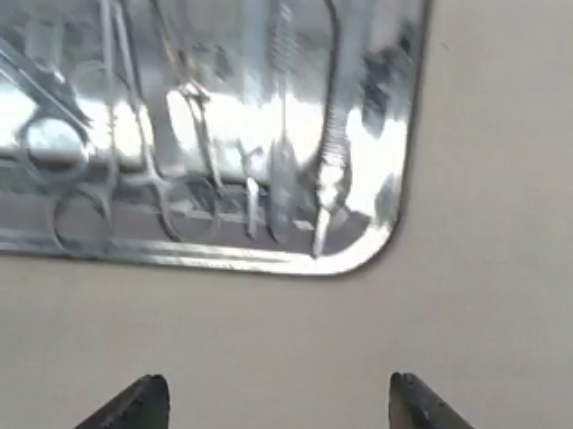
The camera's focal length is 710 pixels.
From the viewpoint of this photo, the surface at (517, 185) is thirty-three centimetres away.
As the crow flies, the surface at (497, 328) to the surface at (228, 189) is fourteen centimetres.
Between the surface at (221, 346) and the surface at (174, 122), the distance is ten centimetres.
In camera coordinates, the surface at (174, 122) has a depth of twenty-nine centimetres.
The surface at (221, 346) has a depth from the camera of thirty centimetres.
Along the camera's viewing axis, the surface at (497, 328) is thirty-three centimetres out.
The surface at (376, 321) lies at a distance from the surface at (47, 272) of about fourteen centimetres.
